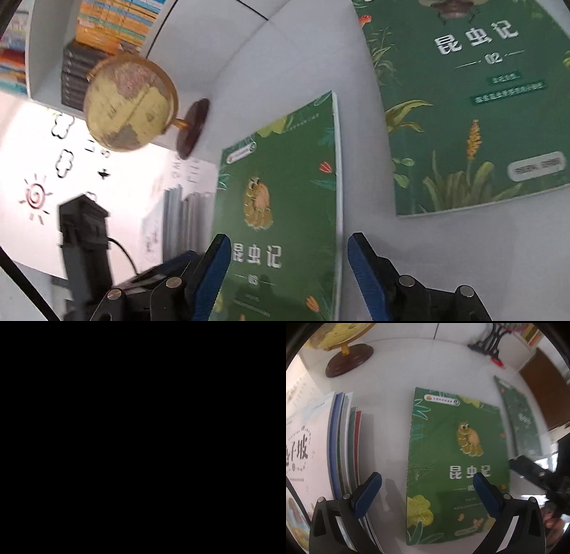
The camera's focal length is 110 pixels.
estimated depth of the green insect book at 456,465 ... 12.4 centimetres
depth to the spot at 513,466 ... 13.7 centimetres
distance camera to the white table at 392,398 ... 14.4 centimetres
farther target (the spot at 386,505, the spot at 488,426) ... the spot at 488,426
the spot at 388,425 distance from viewpoint ... 13.2 centimetres
the spot at 493,425 range from camera ... 15.5 centimetres
